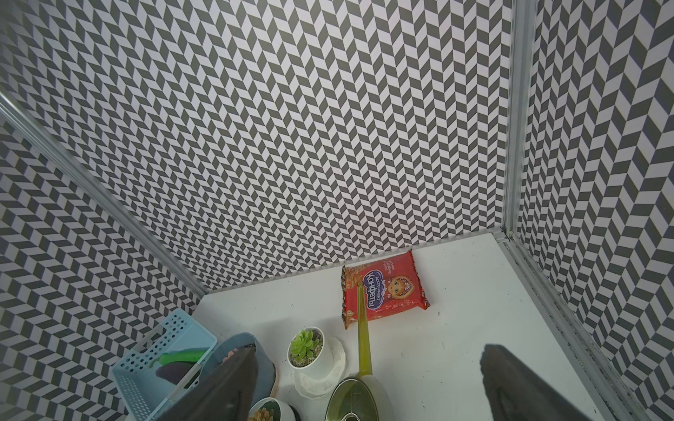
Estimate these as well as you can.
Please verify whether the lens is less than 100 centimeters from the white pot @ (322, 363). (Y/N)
Y
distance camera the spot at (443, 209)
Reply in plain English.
Judging by eye, the spot at (443, 209) is 70.8 centimeters from the camera.
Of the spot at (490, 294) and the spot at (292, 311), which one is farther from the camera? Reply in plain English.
Between the spot at (292, 311) and the spot at (490, 294), the one lying at greater depth is the spot at (292, 311).
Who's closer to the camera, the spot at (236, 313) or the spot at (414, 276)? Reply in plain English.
In the comparison between the spot at (236, 313) and the spot at (414, 276), the closer to the camera is the spot at (414, 276).
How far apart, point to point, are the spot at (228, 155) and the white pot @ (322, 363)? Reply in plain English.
The spot at (228, 155) and the white pot @ (322, 363) sit about 54.7 centimeters from each other.
